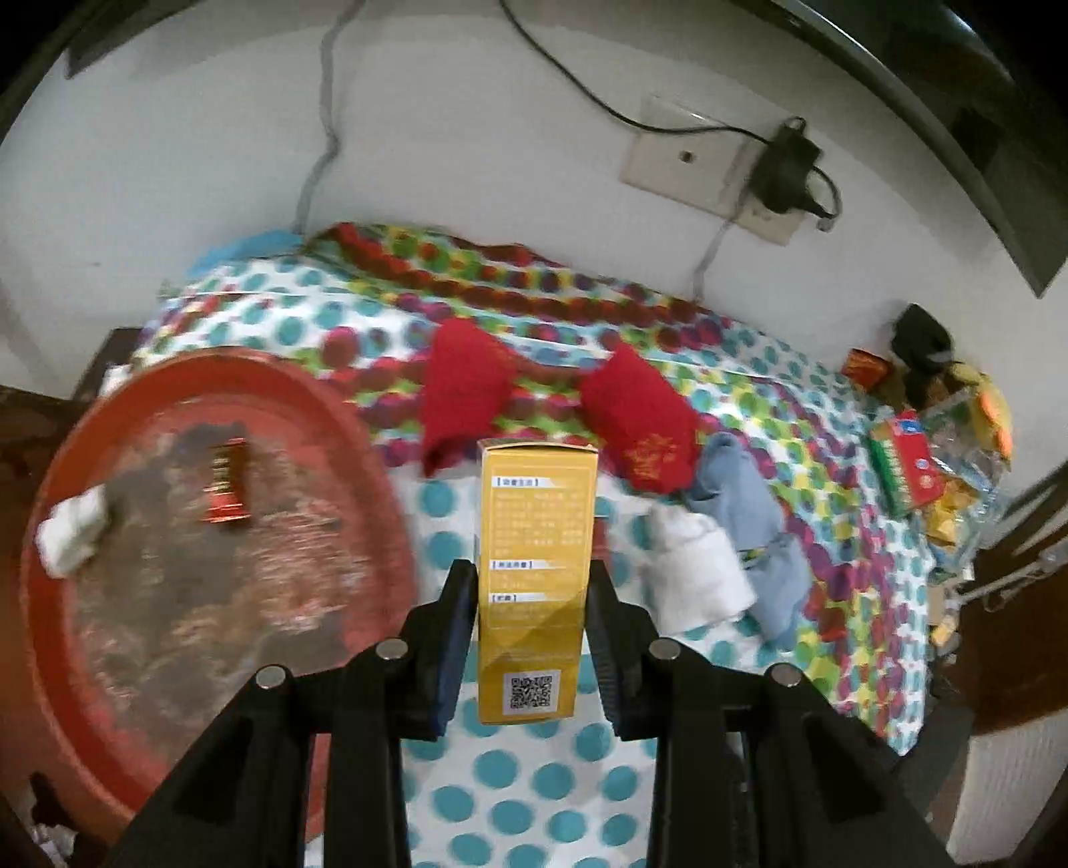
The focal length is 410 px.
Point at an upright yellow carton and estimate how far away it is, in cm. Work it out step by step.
Location: (537, 534)
Endpoints: (478, 582), (586, 586)
Size in pixels = √((586 - 478)² + (586 - 582)²) = 108 px
Real size ≈ 2.9 cm
Depth = focal length · real size / size in pixels = 410 · 2.9 / 108 = 11.0 cm
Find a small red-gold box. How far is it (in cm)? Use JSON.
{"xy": [226, 487], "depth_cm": 20.0}
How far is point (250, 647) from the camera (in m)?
0.177
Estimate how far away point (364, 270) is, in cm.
32.9
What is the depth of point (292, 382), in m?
0.226
